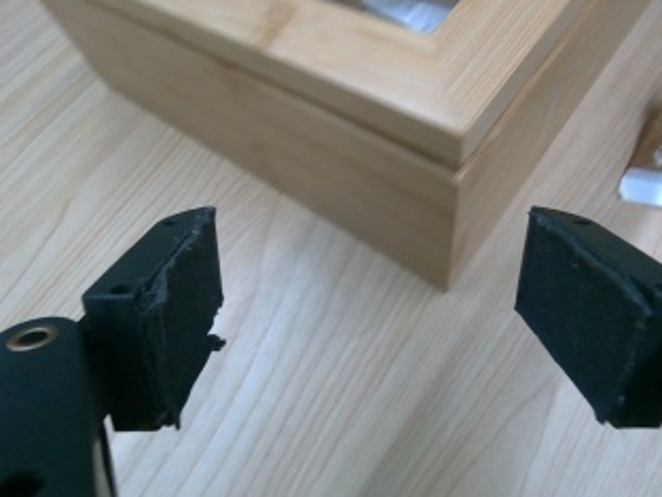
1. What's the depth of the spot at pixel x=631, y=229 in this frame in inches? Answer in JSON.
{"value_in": 6.9}
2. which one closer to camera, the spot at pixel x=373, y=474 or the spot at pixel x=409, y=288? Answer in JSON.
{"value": "spot at pixel x=373, y=474"}
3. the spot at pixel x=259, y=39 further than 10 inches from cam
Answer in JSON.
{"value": false}
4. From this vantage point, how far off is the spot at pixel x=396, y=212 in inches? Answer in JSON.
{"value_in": 5.9}
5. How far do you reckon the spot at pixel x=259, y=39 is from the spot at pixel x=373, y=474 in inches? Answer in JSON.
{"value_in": 5.5}
